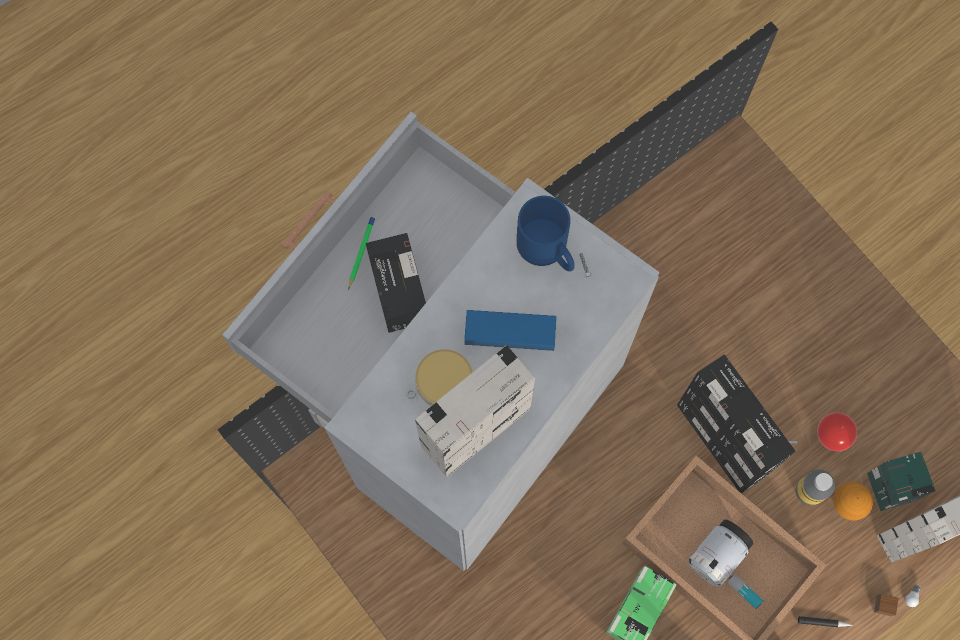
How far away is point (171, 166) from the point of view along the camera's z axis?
12.692ft

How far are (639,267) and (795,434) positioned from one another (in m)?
0.692

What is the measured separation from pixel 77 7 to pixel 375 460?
2.372 m

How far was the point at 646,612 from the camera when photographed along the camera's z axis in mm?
2549

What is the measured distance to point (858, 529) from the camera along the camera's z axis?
2661mm

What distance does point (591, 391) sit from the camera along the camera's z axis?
97.66 inches

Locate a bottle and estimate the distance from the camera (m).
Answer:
[815, 487], 2.584 m

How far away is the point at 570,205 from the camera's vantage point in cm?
259.1

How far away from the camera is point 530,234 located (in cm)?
220.0

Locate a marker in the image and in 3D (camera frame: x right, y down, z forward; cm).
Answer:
(821,622), at (61.8, 54.7, 260.3)

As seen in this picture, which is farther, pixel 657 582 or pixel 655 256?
pixel 655 256

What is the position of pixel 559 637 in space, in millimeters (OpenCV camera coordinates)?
(144, 576, 2609)

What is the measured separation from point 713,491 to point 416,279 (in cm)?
80.0

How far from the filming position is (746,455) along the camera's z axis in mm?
2488

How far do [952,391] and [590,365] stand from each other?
0.936m

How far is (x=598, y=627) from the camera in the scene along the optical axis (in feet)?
8.576

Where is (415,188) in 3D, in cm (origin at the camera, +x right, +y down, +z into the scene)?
(-10.5, -21.4, 234.2)

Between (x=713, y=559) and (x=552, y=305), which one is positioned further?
(x=713, y=559)

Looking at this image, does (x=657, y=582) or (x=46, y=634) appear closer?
(x=657, y=582)
